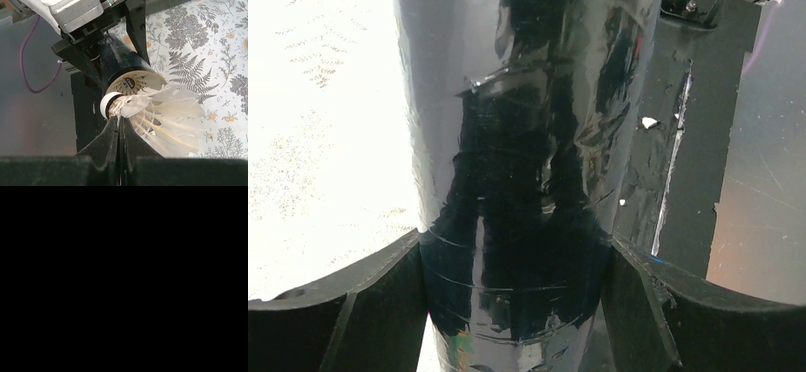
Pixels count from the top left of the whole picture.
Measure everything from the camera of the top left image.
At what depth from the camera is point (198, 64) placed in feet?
1.638

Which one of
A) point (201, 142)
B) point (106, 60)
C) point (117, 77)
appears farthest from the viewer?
point (201, 142)

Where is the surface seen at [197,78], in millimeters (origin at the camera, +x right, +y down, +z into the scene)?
(172, -33, 486)

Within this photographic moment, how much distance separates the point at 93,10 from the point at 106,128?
0.372 feet

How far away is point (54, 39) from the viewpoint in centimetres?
67.0

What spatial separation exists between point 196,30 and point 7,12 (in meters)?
0.704

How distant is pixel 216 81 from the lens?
0.472 meters

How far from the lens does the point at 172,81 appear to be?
0.500 meters

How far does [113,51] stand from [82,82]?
326mm

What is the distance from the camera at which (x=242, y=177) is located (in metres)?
0.032

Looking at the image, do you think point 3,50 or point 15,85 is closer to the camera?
point 15,85

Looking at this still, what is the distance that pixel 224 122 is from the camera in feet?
1.428

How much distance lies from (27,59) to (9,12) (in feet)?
0.892

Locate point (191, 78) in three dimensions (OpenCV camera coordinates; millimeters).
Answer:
(159, -34, 491)

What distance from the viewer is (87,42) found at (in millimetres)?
294

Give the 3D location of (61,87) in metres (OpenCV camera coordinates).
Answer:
(-0.175, -0.014, 0.587)

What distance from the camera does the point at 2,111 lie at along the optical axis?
61.9 cm

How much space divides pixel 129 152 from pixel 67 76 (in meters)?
0.546

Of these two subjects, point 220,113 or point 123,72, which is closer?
point 123,72

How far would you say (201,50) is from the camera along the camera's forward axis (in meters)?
0.510

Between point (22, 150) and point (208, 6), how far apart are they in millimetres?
625

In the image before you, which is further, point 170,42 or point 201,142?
point 170,42

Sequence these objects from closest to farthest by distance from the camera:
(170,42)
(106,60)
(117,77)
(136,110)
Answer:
1. (136,110)
2. (117,77)
3. (106,60)
4. (170,42)
